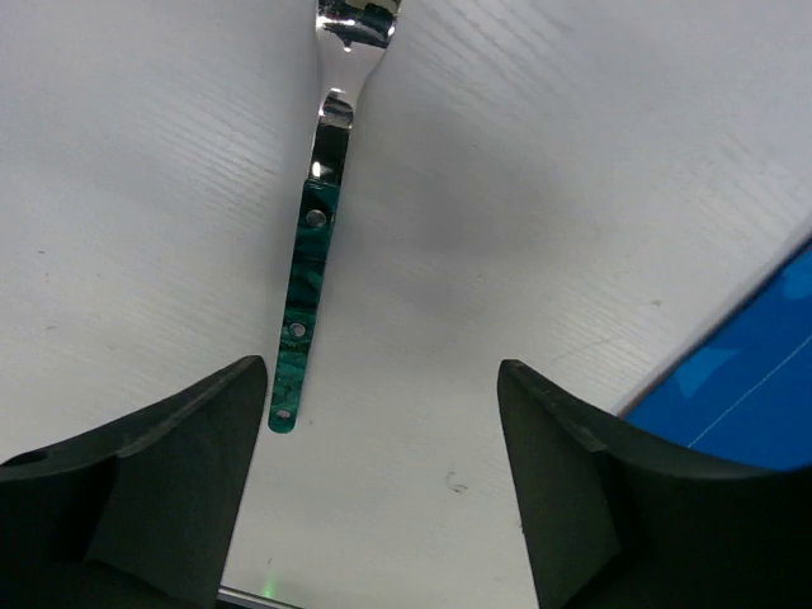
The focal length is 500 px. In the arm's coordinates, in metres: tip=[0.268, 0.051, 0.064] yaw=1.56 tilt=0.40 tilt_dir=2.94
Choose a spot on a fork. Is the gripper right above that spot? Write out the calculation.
Fork: at (353, 28)
Where the gripper would land: (377, 295)
Error right in the picture ~ -0.005 m
Error up in the picture ~ 0.091 m
Picture right, in the arm's axes = (cos(yaw), sin(yaw)) = (cos(1.56), sin(1.56)) = (0.011, 1.000)
Picture up, in the arm's axes = (-sin(yaw), cos(yaw)) = (-1.000, 0.011)
Move = error right * picture right + error up * picture up = -0.005 * (0.011, 1.000) + 0.091 * (-1.000, 0.011) = (-0.091, -0.004) m
Target = tip + move = (0.268, 0.051) + (-0.091, -0.004) = (0.177, 0.047) m
Distance to move = sqrt((-0.091)**2 + (-0.004)**2) = 0.091 m
Lined up (within 0.02 m)? 0.091 >= 0.02, so no
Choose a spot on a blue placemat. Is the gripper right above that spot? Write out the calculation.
Blue placemat: at (733, 402)
Where the gripper would land: (377, 295)
Error right in the picture ~ 0.164 m
Error up in the picture ~ -0.057 m
Picture right, in the arm's axes = (cos(yaw), sin(yaw)) = (cos(1.56), sin(1.56)) = (0.011, 1.000)
Picture up, in the arm's axes = (-sin(yaw), cos(yaw)) = (-1.000, 0.011)
Move = error right * picture right + error up * picture up = 0.164 * (0.011, 1.000) + (-0.057) * (-1.000, 0.011) = (0.059, 0.163) m
Target = tip + move = (0.268, 0.051) + (0.059, 0.163) = (0.327, 0.214) m
Distance to move = sqrt(0.059**2 + 0.163**2) = 0.173 m
Lined up (within 0.02 m)? 0.173 >= 0.02, so no
